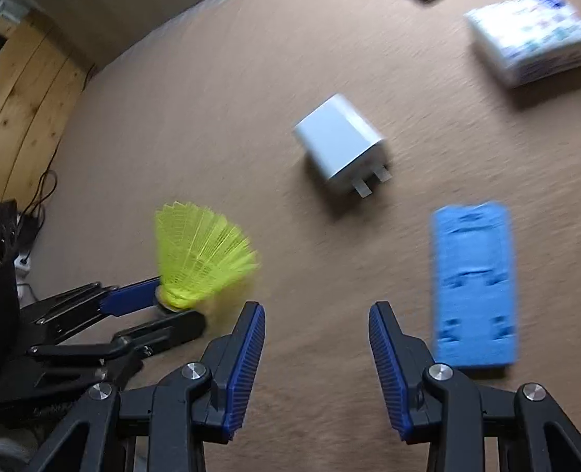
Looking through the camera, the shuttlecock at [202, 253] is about 18.2 cm away.
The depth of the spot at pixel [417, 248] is 14.5 cm.
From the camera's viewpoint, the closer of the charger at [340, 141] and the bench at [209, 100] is the charger.
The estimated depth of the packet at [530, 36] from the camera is 10.6 cm.
